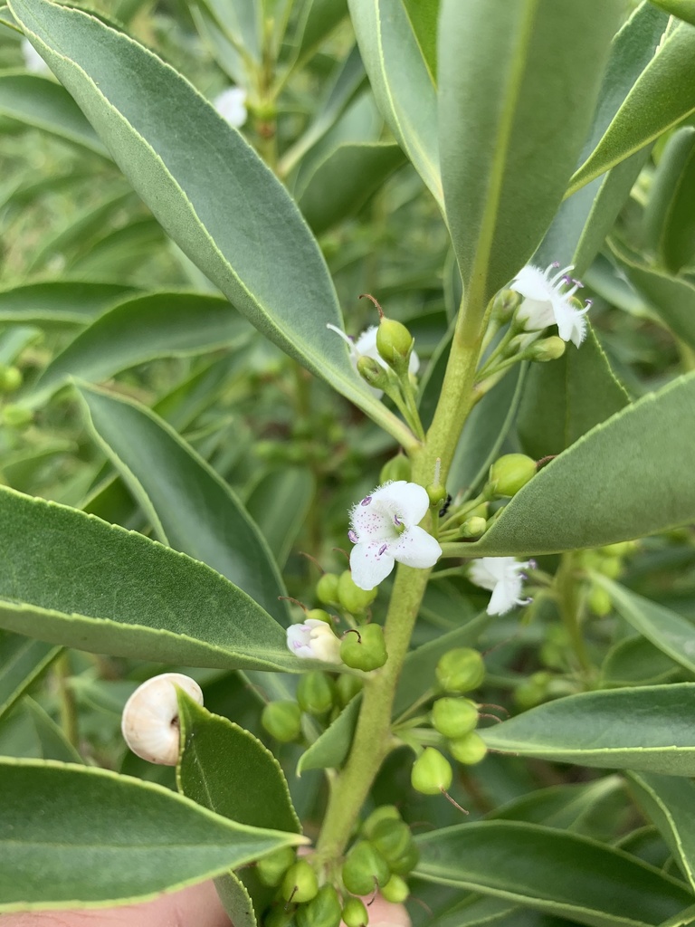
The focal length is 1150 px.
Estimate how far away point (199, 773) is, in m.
0.134
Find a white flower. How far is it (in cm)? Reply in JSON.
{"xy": [390, 533], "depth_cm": 14.8}
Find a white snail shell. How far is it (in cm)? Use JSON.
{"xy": [157, 718], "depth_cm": 14.6}
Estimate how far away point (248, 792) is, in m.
0.141
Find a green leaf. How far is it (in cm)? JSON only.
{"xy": [185, 497], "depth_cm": 18.0}
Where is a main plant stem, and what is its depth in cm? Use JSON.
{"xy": [397, 612], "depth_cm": 15.5}
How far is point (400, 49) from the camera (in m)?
0.156
